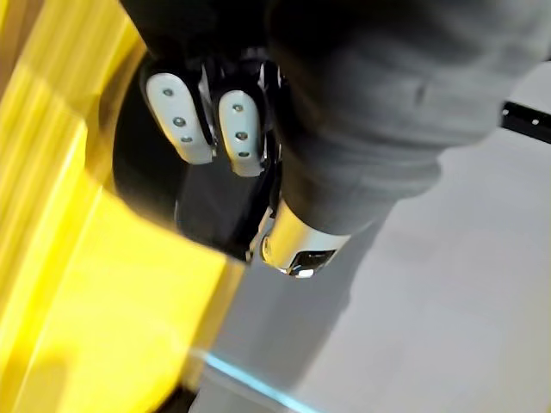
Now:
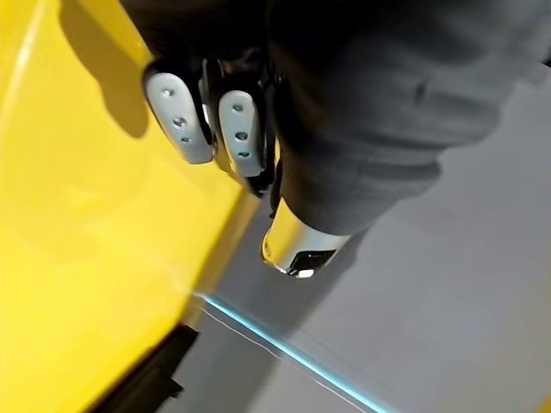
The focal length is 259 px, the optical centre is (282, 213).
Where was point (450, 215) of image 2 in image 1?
[430, 250]
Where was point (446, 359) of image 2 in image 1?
[454, 397]
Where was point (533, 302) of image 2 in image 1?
[525, 327]
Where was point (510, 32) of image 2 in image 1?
on the gripper
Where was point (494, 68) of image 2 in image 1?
on the gripper
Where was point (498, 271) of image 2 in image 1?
[485, 299]
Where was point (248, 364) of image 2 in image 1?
out of view
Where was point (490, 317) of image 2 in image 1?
[488, 347]
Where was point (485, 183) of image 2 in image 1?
[455, 218]
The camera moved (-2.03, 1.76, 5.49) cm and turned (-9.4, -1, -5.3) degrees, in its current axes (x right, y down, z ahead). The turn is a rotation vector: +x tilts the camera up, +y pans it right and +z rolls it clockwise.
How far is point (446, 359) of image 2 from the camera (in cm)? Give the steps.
Same point in image 1: (454, 397)
Lens distortion: small
Without the rotation = (454, 397) rotated by (9.4, 1, 5.3) degrees = (429, 354)
Disparity in x = 429 − 446 = -17 px
Pixels from centre = 429 − 282 = 147 px
Depth = (focal length × move right − pixels from centre × move ahead) ÷ disparity = (259 × (-2.03) − 147 × 5.49) ÷ (-17) = (-525.77 − 807.03) ÷ (-17) = -1332.8 ÷ (-17) = 78.4 cm
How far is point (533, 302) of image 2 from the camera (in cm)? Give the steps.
Same point in image 1: (525, 327)
Lens distortion: small
Without the rotation = (525, 327) rotated by (9.4, 1, 5.3) degrees = (509, 301)
Disparity in x = 509 − 533 = -24 px
Pixels from centre = 509 − 282 = 227 px
Depth = (focal length × move right − pixels from centre × move ahead) ÷ disparity = (259 × (-2.03) − 227 × 5.49) ÷ (-24) = (-525.77 − 1246.23) ÷ (-24) = -1772 ÷ (-24) = 73.8 cm
